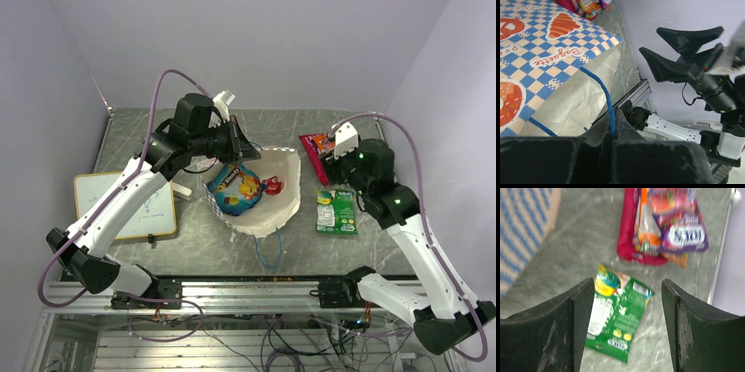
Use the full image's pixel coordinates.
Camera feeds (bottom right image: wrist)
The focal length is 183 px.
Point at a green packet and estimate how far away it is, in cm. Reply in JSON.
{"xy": [615, 322], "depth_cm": 36.5}
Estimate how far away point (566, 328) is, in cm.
8.6
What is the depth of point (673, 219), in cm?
33.4
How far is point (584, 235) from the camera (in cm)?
40.4
